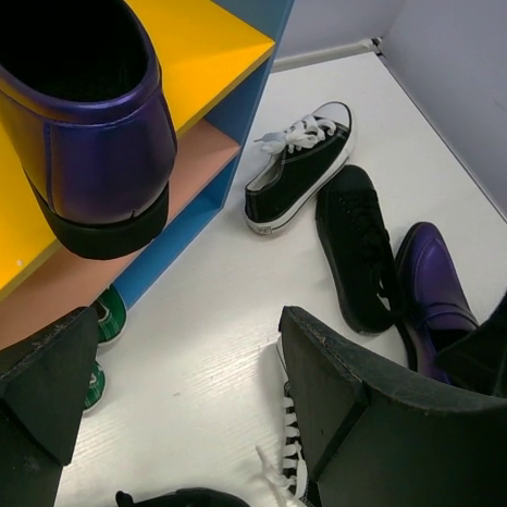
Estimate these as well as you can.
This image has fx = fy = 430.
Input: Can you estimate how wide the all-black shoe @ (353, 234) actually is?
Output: approximately 3.2 inches
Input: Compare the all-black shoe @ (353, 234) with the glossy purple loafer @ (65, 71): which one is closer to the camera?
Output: the glossy purple loafer
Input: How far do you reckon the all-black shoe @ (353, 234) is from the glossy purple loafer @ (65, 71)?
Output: approximately 16.5 inches
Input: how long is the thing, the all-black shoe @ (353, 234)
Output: approximately 8.8 inches
